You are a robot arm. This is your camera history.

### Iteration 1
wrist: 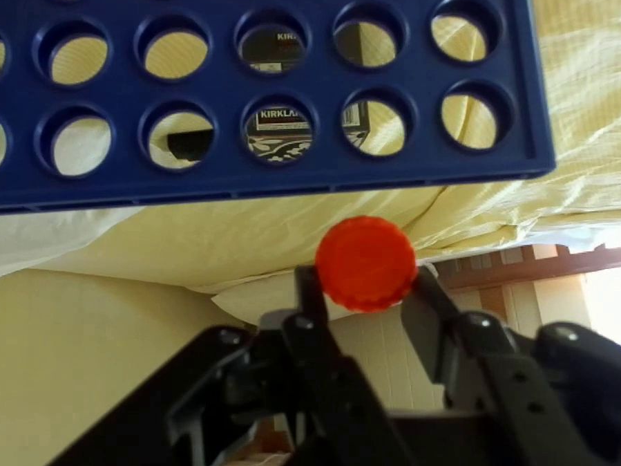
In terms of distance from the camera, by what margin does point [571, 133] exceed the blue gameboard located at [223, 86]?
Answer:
Depth difference is 55.2 centimetres.
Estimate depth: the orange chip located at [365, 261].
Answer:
The depth is 15.6 centimetres.
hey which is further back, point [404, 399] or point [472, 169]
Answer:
Point [404, 399] is farther.
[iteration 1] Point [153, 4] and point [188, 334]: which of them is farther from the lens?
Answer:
It's point [188, 334].
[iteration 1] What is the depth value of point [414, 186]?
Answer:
Roughly 19.1 centimetres.

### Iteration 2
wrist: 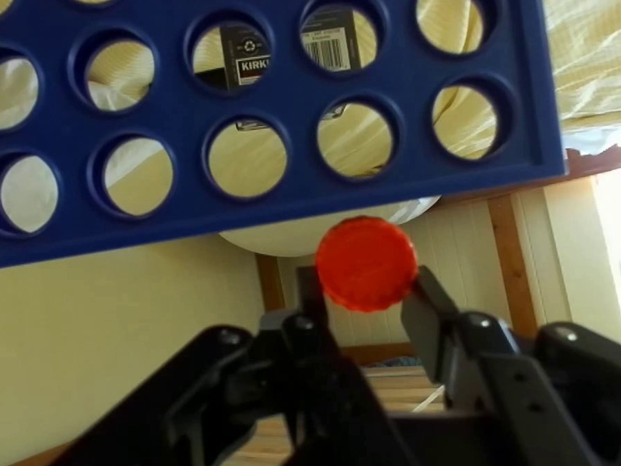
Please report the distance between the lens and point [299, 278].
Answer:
Looks like 15.4 centimetres.
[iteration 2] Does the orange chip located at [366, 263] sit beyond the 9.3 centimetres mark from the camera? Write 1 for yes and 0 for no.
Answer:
1
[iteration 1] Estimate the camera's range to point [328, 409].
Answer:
Its depth is about 8.9 centimetres.
